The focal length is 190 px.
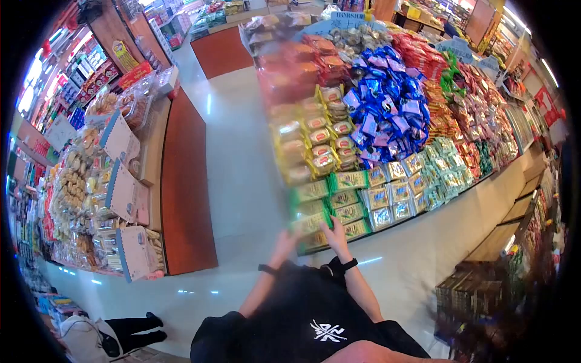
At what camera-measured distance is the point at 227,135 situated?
1885 mm

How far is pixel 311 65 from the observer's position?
53.3 centimetres

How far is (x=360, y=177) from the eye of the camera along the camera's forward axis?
2.059 feet

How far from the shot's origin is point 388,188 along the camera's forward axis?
2.116 feet

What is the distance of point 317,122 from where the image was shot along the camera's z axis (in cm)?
57.9

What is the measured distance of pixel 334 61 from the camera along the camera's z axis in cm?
51.7

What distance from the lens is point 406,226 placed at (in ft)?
4.296

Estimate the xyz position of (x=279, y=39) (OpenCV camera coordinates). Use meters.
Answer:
(-0.044, -0.556, 0.567)

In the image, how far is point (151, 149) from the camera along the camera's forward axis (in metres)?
0.866

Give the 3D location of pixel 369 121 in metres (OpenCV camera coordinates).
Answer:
(0.260, -0.197, 0.548)

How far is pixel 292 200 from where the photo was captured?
692mm
